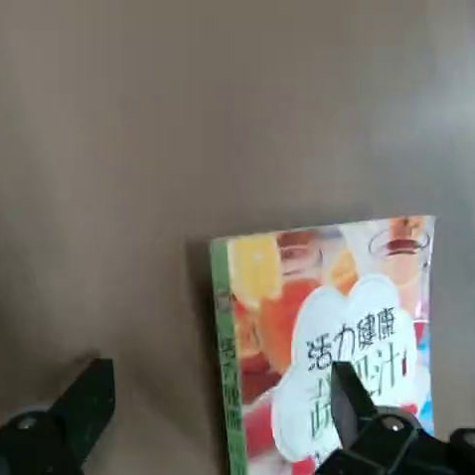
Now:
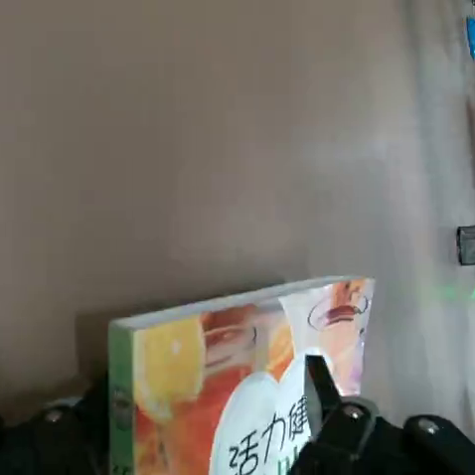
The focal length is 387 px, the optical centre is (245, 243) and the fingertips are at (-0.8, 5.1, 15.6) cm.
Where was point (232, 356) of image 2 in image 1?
[303, 270]
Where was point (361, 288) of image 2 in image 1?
[420, 224]
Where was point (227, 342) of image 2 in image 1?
[297, 258]
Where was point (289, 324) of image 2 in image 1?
[350, 250]
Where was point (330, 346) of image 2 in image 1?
[393, 275]
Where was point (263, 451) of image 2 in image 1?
[336, 352]
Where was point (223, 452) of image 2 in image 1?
[301, 344]
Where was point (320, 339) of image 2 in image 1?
[382, 267]
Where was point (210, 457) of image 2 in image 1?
[291, 346]
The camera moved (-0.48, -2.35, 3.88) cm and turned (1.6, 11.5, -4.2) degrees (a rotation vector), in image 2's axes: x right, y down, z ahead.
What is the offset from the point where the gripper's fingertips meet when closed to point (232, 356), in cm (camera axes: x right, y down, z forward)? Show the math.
Match in image 1: (303, 270)
Lens distortion: small
Without the rotation = (303, 270) rotated by (-1.6, -11.5, 4.2) degrees = (222, 282)
Disparity in y = 282 - 356 = -74 px
Pixels from centre = 282 - 243 = 39 px
Depth = (focal length * move down - pixels from centre * move ahead) / disparity = (387 * (-2.35) - 39 * 3.88) / (-74) = (-909.45 - 151.32) / (-74) = -1060.77 / (-74) = 14.3 cm
Right of the camera = (x - centre x) * depth / focal length = (232 - 245) * 14.3 / 387 = -0.5 cm
Down from the camera = (y - centre y) * depth / focal length = (356 - 243) * 14.3 / 387 = 4.2 cm
From the fingertips = (right, down, depth) - fingertips = (-0.5, 4.2, 14.3) - (-0.8, 5.1, 15.6) = (0.3, -0.9, -1.3) cm
Between the fingers? maybe
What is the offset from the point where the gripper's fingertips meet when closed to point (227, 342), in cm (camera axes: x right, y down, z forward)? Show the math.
Match in image 1: (297, 258)
Lens distortion: small
Without the rotation = (297, 258) rotated by (-1.6, -11.5, 4.2) degrees = (217, 270)
Disparity in y = 270 - 342 = -72 px
Pixels from centre = 270 - 243 = 27 px
Depth = (focal length * move down - pixels from centre * move ahead) / disparity = (387 * (-2.35) - 27 * 3.88) / (-72) = (-909.45 - 104.76) / (-72) = -1014.21 / (-72) = 14.1 cm
Right of the camera = (x - centre x) * depth / focal length = (227 - 245) * 14.1 / 387 = -0.7 cm
Down from the camera = (y - centre y) * depth / focal length = (342 - 243) * 14.1 / 387 = 3.6 cm
From the fingertips = (right, down, depth) - fingertips = (-0.7, 3.6, 14.1) - (-0.8, 5.1, 15.6) = (0.1, -1.5, -1.5) cm
Between the fingers? maybe
